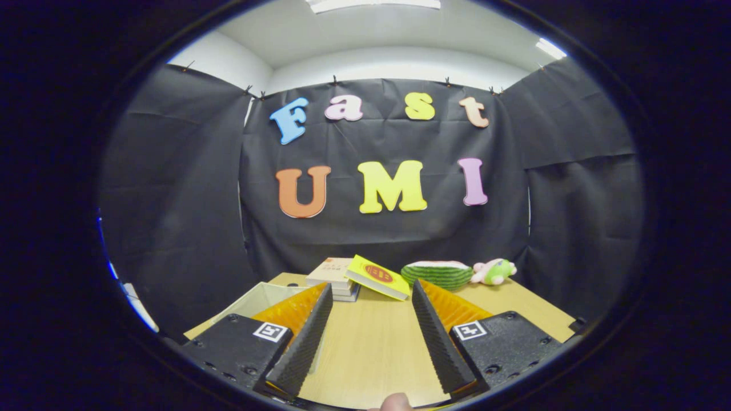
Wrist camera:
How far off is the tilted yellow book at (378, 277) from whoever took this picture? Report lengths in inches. 26.3 in
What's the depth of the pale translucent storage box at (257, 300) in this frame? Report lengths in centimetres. 40.8 cm
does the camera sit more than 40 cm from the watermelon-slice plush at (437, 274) Yes
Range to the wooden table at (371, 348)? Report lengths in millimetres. 359 mm
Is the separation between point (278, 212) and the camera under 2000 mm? Yes
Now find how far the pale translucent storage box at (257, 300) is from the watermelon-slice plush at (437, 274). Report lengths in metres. 0.626 m
